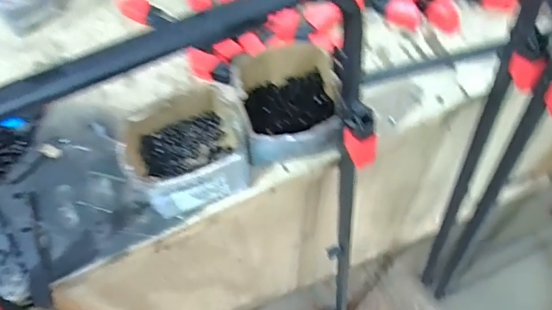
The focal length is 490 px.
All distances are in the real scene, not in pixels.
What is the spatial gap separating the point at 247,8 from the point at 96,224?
41.5 centimetres

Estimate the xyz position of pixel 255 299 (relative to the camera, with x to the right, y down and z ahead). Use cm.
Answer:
(-5.4, 37.7, 128.2)

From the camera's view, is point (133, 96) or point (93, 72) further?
point (133, 96)

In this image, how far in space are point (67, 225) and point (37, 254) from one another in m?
0.055

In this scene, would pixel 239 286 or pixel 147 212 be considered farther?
pixel 239 286

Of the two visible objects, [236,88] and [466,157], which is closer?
[236,88]

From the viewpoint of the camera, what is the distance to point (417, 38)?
33.50 inches

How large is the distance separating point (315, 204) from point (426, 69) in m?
0.311

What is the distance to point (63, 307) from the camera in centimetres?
73.4

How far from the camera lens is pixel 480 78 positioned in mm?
805

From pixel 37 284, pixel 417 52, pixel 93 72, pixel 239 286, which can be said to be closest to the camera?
pixel 93 72

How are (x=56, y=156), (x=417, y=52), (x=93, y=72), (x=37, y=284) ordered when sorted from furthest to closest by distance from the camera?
(x=417, y=52), (x=56, y=156), (x=37, y=284), (x=93, y=72)

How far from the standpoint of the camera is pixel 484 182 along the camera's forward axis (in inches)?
37.63

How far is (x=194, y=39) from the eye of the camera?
1.369 ft

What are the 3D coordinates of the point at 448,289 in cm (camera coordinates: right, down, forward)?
(45.5, 35.6, 129.9)

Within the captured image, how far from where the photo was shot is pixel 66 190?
27.97 inches

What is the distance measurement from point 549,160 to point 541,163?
0.033 meters

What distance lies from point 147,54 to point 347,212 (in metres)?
0.509

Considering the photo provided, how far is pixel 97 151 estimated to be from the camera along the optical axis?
737 millimetres

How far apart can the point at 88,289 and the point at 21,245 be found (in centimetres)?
14.6

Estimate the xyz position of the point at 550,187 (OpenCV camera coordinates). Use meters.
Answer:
(0.874, 0.102, 1.564)

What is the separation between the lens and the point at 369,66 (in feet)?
2.648

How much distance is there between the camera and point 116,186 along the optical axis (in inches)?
28.07
